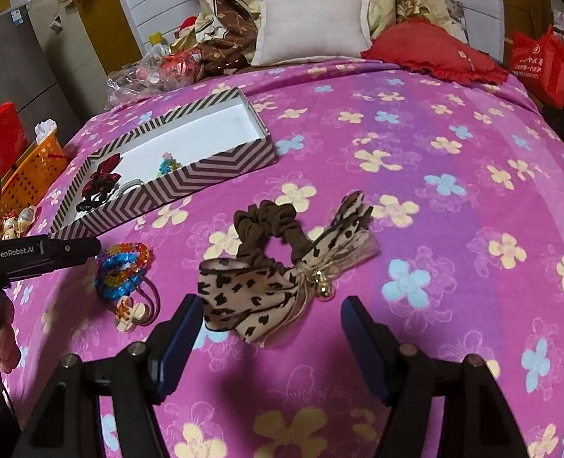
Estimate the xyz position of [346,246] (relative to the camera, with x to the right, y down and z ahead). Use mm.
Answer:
(45, 12, 168)

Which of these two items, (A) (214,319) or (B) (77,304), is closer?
(A) (214,319)

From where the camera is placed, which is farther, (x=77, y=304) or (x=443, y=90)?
(x=443, y=90)

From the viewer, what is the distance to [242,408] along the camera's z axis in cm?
12.4

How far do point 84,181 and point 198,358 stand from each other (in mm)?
401

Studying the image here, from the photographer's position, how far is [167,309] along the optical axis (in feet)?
0.588

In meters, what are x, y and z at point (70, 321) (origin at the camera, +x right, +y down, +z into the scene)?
(-0.227, 0.100, 0.182)

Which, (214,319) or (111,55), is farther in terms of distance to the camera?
(111,55)

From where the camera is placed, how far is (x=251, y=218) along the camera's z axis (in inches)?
7.97

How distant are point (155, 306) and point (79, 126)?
1.595 metres

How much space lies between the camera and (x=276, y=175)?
0.259 meters

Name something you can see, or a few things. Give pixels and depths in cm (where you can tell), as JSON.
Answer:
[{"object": "leopard bow scrunchie", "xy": [277, 265]}, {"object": "pink flowered bedspread", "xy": [424, 127], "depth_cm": 27.7}]

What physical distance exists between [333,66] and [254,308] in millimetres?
492

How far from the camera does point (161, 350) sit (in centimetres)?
7.1

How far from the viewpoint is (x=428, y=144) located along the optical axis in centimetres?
25.3

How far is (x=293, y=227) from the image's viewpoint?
0.607 ft

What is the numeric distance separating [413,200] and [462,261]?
0.237 ft

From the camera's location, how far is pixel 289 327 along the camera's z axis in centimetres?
15.5
